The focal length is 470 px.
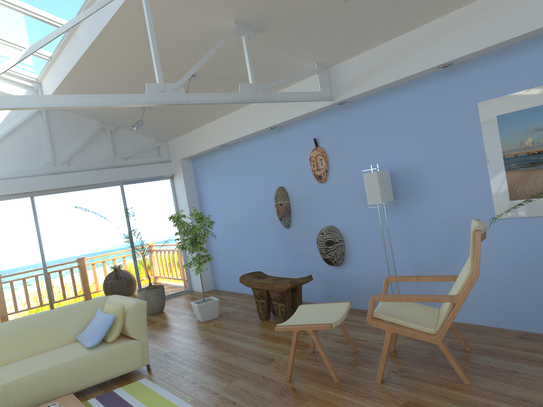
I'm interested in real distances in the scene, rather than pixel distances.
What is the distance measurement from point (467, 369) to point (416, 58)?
2444mm

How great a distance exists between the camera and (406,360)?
3.56 meters

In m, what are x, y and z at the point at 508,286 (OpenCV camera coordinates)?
(1.90, 0.67, 3.78)

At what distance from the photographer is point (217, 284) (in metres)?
7.69

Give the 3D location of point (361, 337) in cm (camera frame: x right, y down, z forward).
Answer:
(81, 121, 423)

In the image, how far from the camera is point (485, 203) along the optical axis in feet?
12.5

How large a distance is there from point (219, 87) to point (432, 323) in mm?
3553

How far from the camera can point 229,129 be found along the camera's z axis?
6.33 m

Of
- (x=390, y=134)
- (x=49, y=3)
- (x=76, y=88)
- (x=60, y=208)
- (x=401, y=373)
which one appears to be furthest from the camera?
(x=60, y=208)

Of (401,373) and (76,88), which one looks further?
(76,88)

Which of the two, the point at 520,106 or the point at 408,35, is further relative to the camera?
the point at 408,35

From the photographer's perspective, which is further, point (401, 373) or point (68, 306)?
point (68, 306)

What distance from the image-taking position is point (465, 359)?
3.40m

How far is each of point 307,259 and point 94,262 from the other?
337 centimetres

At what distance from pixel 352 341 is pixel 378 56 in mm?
2494

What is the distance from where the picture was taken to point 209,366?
4.14 meters

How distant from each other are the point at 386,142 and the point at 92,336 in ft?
10.6

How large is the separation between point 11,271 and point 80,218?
1.15 meters

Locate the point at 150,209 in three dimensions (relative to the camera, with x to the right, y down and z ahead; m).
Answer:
(-1.99, 0.09, 7.70)

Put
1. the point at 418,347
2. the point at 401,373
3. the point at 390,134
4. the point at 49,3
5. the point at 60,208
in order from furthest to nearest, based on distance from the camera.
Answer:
the point at 60,208, the point at 49,3, the point at 390,134, the point at 418,347, the point at 401,373

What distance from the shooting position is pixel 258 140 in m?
6.18

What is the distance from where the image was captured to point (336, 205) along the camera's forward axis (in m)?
5.20

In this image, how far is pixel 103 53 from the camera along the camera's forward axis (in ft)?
16.5
